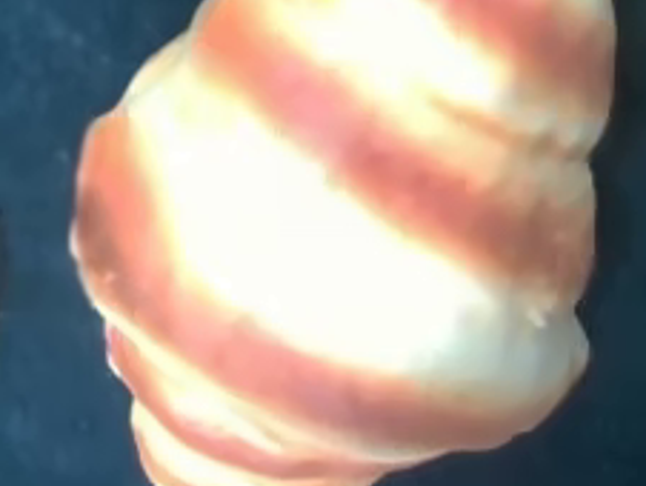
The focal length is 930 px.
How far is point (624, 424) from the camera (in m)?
0.183
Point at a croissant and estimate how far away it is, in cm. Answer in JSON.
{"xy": [361, 207], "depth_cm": 11.7}
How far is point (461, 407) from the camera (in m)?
0.129
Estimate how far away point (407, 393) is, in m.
0.127
